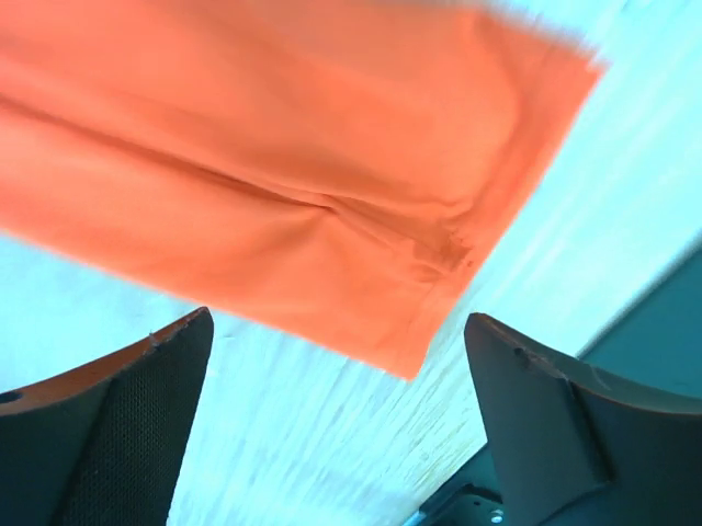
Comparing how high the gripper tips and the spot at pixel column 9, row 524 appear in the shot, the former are higher.
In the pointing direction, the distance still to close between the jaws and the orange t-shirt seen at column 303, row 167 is 113 millimetres.
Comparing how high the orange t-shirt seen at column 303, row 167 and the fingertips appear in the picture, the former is higher.
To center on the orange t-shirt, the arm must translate left.
